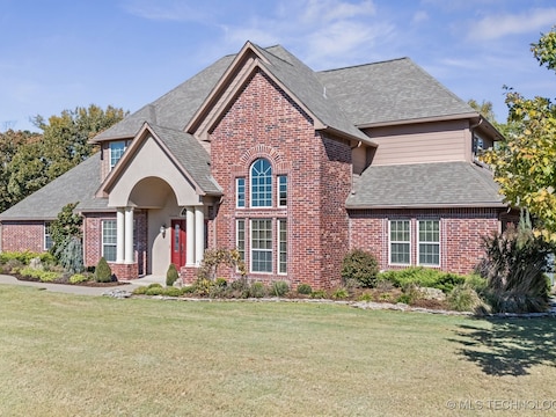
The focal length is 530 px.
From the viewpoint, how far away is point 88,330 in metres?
11.5

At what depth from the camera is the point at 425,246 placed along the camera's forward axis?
61.6 feet

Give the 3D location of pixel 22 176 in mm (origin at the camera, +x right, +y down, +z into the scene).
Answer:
(-18423, -2304, 37433)

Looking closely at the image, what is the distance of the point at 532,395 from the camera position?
772 cm

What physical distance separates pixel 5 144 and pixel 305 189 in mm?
31302

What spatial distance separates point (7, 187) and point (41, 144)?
18.8 feet

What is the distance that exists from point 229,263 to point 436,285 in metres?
6.92

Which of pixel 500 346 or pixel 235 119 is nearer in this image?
pixel 500 346

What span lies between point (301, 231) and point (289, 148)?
2900 millimetres

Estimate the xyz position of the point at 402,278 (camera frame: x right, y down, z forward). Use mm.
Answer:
(4128, 2327, 17862)

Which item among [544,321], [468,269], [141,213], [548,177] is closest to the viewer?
[548,177]

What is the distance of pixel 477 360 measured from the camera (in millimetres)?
9533

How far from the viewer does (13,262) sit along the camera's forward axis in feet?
84.8

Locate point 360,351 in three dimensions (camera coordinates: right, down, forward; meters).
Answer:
(1.54, 2.66, 9.96)

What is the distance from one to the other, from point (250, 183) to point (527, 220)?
415 inches

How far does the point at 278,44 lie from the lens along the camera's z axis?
81.4ft

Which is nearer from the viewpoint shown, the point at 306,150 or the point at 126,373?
the point at 126,373

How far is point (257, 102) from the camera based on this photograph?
62.8ft

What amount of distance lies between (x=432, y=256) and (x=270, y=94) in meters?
8.03

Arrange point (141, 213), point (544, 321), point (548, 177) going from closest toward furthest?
point (548, 177)
point (544, 321)
point (141, 213)

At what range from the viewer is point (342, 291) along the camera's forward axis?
1701cm

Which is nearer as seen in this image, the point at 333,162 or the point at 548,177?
the point at 548,177

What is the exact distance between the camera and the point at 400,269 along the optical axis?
62.3 ft
